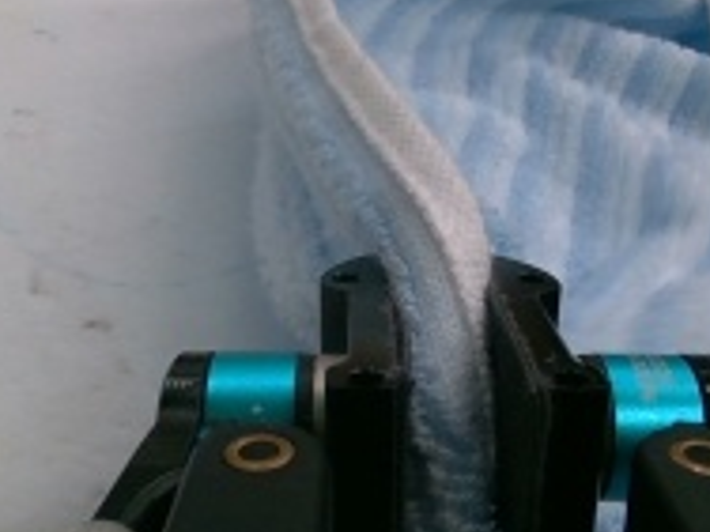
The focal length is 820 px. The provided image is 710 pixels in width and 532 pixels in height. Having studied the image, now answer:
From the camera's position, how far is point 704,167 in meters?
0.251

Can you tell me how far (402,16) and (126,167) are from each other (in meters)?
0.097

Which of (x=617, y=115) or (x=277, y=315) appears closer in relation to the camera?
(x=277, y=315)

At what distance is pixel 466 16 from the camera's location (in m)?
0.251

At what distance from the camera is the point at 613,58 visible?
10.38 inches

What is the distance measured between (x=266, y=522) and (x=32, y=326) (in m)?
0.109

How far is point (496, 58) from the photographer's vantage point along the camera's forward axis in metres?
0.252

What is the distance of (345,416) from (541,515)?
0.071ft

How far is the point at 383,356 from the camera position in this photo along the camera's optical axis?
8.2 cm

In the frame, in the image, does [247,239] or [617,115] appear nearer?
[247,239]

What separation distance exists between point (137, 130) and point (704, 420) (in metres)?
0.159

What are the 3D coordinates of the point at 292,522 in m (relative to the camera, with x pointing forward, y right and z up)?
(0.060, -0.005, -0.019)

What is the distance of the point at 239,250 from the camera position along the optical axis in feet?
0.609

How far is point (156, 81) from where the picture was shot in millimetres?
220

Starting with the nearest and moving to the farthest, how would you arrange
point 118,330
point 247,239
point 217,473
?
point 217,473
point 118,330
point 247,239

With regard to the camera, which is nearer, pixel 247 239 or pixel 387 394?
pixel 387 394

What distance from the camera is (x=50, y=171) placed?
18.5 cm

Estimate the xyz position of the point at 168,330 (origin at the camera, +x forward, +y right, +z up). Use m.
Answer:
(0.164, -0.037, -0.013)

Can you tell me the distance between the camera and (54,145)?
19.1cm

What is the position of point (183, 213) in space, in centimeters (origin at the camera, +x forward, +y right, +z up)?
(18.8, -3.9, 1.2)

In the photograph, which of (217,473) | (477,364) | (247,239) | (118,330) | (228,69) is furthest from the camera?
(228,69)
